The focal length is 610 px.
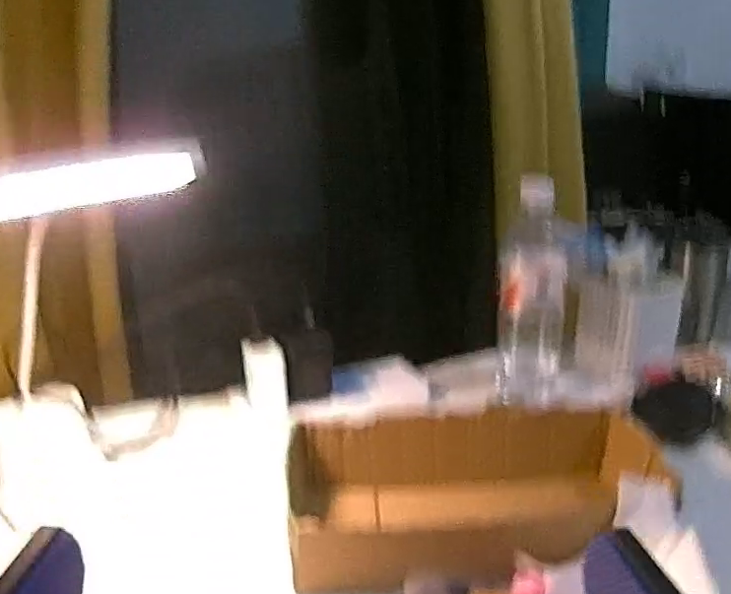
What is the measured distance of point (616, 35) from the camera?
2.052 metres

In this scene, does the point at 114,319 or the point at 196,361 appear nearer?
the point at 114,319

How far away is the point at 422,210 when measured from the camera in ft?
4.347

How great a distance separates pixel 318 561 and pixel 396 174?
1.043 metres

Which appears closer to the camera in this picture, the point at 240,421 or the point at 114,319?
the point at 240,421

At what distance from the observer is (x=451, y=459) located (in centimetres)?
45.7

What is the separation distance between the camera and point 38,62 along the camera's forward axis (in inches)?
21.92

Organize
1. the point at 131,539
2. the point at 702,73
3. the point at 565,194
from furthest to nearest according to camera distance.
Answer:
the point at 702,73
the point at 565,194
the point at 131,539

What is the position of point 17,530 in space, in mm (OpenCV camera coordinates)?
(-267, 174, 382)

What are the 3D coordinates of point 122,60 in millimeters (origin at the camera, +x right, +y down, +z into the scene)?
(-337, -345, 766)

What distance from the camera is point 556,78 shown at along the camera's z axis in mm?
1126

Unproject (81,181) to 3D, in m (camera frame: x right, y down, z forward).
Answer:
(-0.157, -0.068, 0.309)

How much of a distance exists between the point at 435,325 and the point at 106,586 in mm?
1118

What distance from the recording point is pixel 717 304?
67.5 cm

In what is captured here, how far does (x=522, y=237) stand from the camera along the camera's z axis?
0.551m

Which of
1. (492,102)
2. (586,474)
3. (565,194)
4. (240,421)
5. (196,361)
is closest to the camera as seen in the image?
(586,474)

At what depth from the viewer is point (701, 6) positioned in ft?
5.930

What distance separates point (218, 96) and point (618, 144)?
129.3 centimetres

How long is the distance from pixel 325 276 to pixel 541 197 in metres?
0.690

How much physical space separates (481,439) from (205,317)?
2.118 feet

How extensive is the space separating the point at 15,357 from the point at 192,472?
0.810 ft

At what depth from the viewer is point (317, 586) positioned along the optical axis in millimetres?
348

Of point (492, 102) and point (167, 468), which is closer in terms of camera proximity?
point (167, 468)
